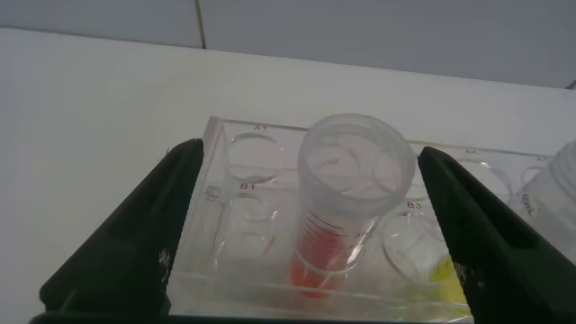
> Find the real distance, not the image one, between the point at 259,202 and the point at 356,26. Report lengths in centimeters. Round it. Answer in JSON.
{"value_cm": 21}
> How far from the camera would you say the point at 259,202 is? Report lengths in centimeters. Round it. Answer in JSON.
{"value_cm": 19}
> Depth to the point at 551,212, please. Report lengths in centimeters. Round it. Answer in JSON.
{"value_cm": 9}
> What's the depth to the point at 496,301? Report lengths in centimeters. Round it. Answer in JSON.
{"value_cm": 7}
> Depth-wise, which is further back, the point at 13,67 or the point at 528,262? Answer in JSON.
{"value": "point at 13,67"}
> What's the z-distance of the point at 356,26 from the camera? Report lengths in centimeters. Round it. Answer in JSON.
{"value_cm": 29}
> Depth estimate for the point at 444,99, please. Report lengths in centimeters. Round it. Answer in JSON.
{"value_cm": 30}
